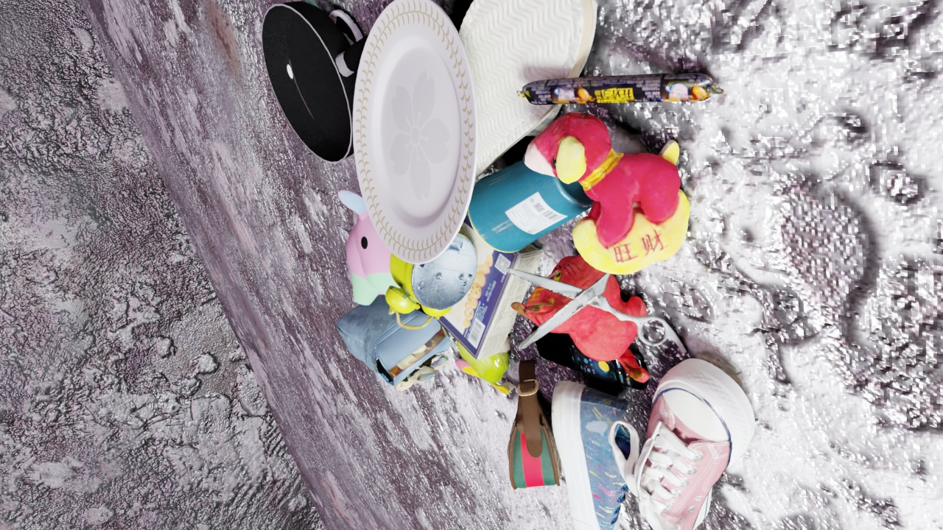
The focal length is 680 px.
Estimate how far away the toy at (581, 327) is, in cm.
61.2
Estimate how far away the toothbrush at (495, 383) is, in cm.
93.0
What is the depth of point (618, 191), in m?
0.473
